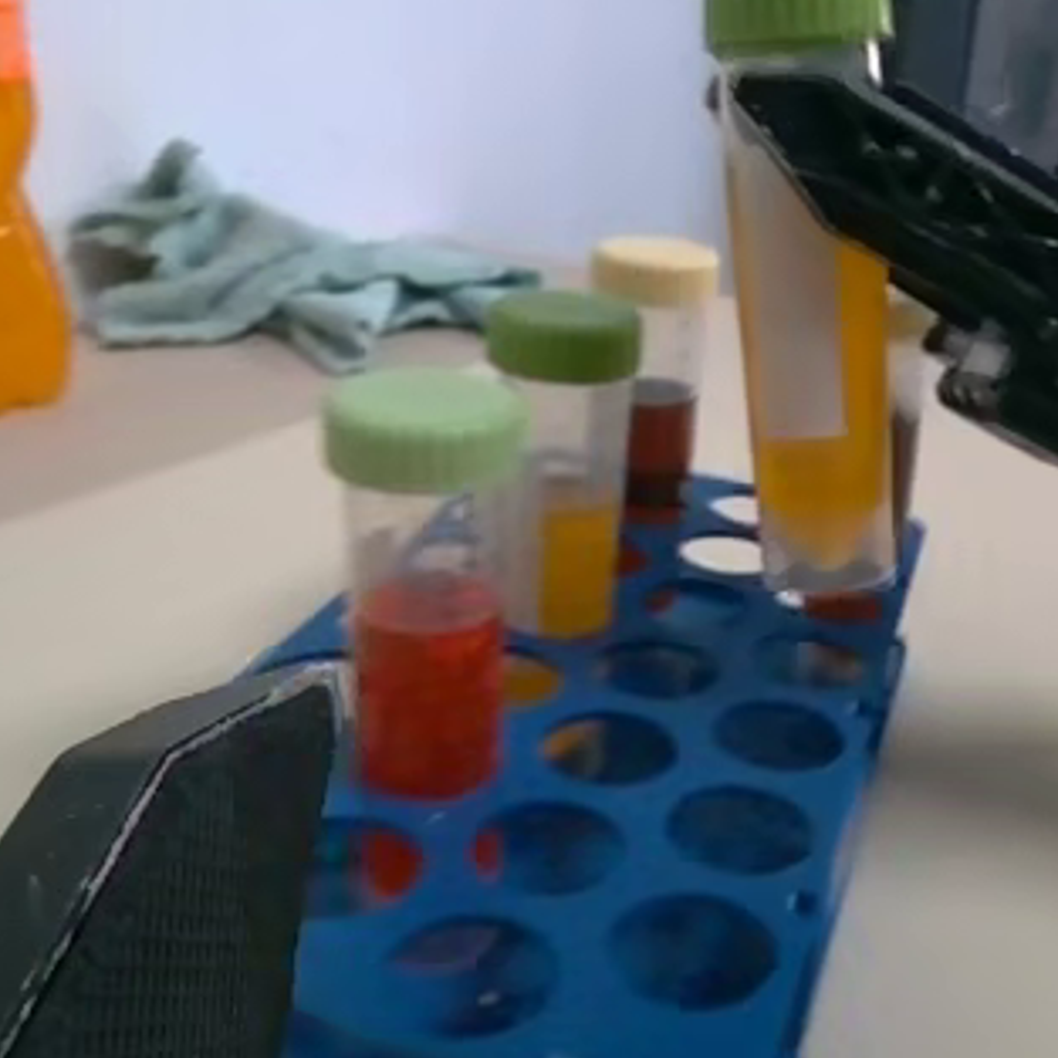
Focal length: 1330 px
the green cap at pixel (420, 430) how wide
I'd put it at 1.3 inches.

Tell me how far into the scene the green cap at pixel (420, 430) sits, measured from the camera.
Roughly 8.5 inches.

